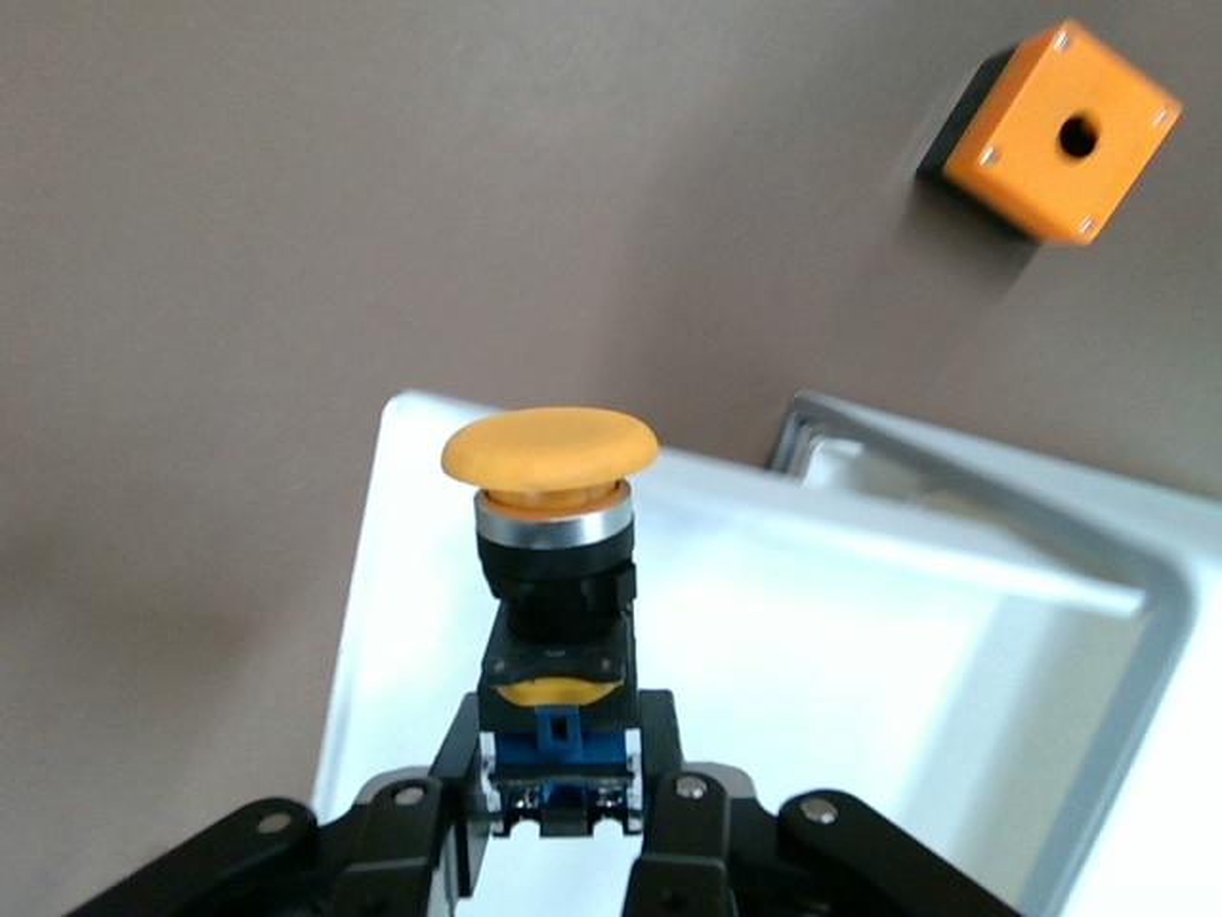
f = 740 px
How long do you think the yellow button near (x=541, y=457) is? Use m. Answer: 0.038 m.
